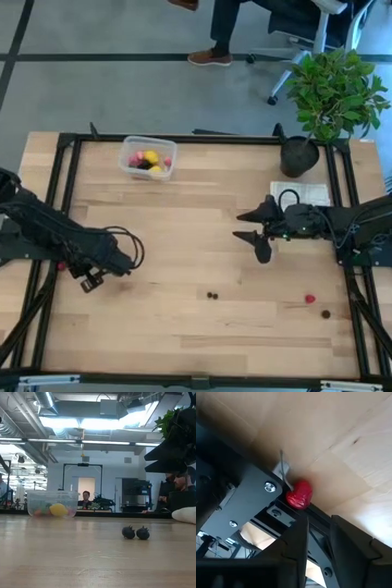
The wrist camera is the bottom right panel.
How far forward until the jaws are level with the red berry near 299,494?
approx. 44 mm
